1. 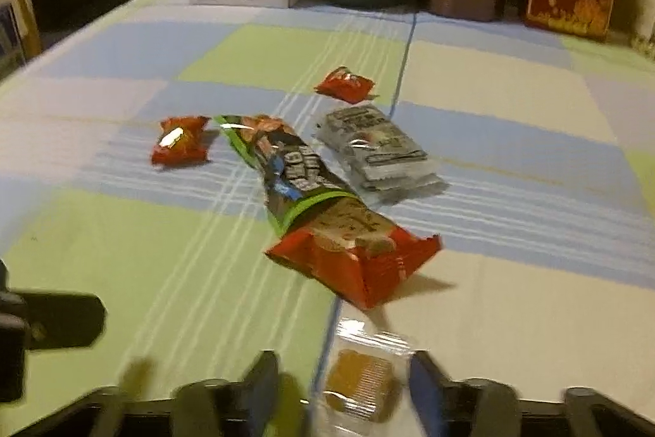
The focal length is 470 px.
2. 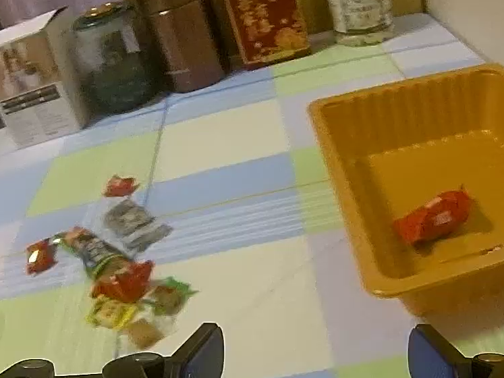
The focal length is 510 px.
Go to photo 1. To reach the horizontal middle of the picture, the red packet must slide right.
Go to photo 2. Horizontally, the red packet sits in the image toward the right.
